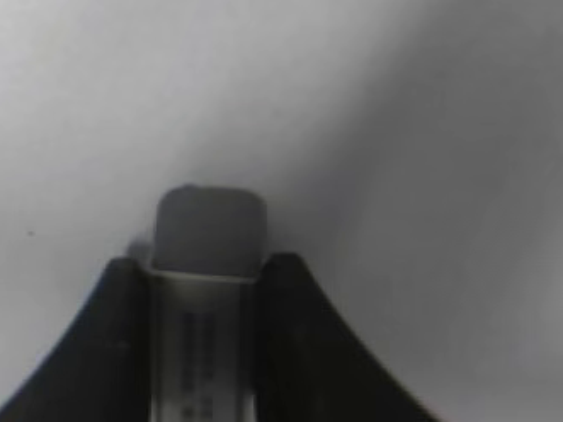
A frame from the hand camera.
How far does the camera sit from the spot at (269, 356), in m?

The camera is 0.104 m from the spot at (269, 356).

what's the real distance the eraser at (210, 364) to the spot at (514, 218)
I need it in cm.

Estimated: 4.8 cm.

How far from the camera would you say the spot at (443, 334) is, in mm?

I'd say 130 mm.

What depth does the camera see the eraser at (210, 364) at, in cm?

The camera is 12.1 cm from the eraser at (210, 364).

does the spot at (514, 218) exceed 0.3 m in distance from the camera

No

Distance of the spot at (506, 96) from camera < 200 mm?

Yes

